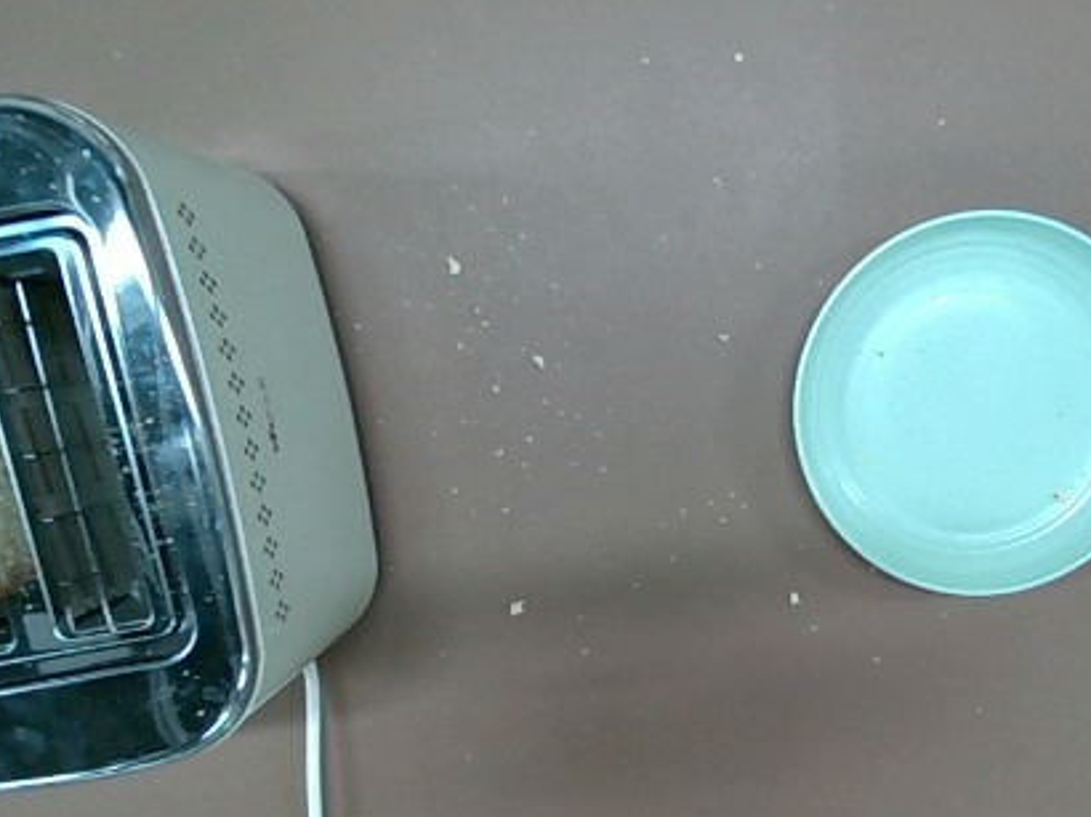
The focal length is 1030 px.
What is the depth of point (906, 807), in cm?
58.6
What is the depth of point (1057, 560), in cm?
55.1
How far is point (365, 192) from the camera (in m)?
0.531
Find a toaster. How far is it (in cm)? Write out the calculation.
Pixel: (115, 286)
Opposite edges: (109, 129), (109, 773)
Span in pixels = 773 − 129 = 644 px
Real span ≈ 23.5 cm
Depth = focal length × real span / span in pixels = 1030 × 23.5 / 644 = 37.6 cm
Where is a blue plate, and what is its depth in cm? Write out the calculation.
Pixel: (985, 397)
Opposite edges: (938, 588), (1031, 216)
Span in pixels = √((1031 − 938)² + (588 − 216)²) = 383 px
Real span ≈ 19.8 cm
Depth = focal length × real span / span in pixels = 1030 × 19.8 / 383 = 53.2 cm
